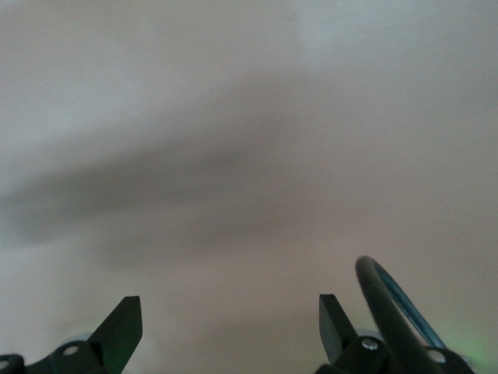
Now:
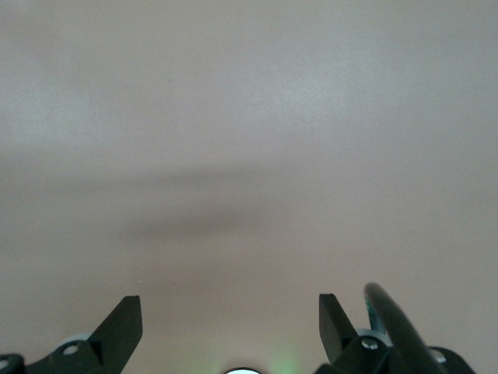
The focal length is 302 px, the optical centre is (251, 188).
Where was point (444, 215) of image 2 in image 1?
out of view
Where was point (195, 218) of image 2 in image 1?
[347, 201]
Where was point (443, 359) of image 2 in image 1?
on the gripper
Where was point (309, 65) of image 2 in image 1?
out of view
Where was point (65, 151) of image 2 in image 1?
[174, 149]
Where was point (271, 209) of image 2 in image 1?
[454, 174]
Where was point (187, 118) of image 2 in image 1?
[324, 72]
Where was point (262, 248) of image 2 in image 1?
[441, 225]
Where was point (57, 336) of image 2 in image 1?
[207, 332]
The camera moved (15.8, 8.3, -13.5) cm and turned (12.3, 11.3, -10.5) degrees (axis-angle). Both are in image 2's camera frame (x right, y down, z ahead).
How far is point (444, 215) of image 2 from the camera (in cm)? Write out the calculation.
In image 1: out of view, so can't triangulate
Depth ≈ 59.7 cm
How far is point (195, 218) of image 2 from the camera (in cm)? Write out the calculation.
In image 1: (347, 201)
Lens distortion: small
Corrected for the turn = (347, 201) rotated by (-12.3, -11.3, 10.5) degrees = (277, 278)
Disparity in x = 277 - 195 = 82 px
Pixels from centre = 277 - 251 = 26 px
Depth = (focal length * move right - pixels from centre * move ahead) / disparity = (302 * 15.8 - 26 * (-13.5)) / 82 = (4771.6 - (-351)) / 82 = 5122.6 / 82 = 62.5 cm
